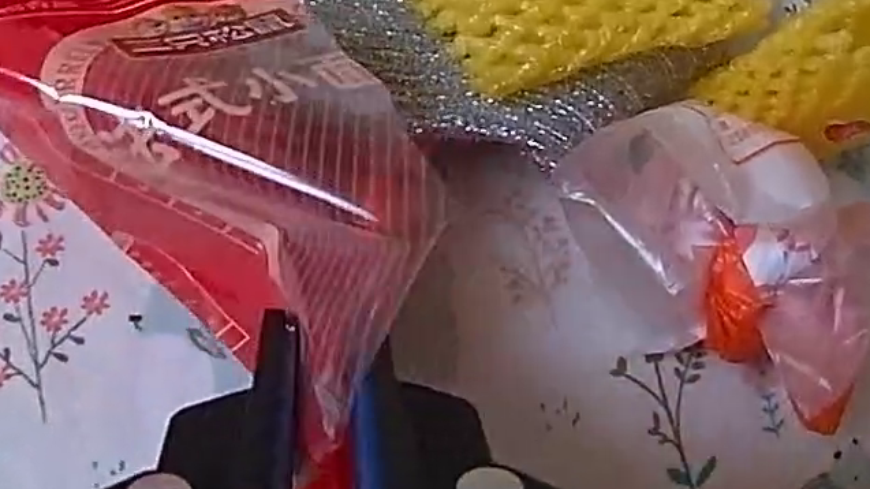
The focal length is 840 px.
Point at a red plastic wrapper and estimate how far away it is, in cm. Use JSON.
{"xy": [167, 78], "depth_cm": 11.8}
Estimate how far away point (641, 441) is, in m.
0.159
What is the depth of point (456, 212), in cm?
18.2
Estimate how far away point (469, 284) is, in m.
0.174
